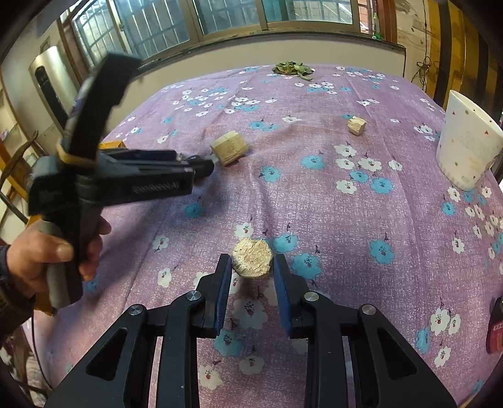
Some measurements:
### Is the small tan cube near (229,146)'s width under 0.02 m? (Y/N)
N.

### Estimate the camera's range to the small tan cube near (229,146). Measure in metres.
0.200 m.

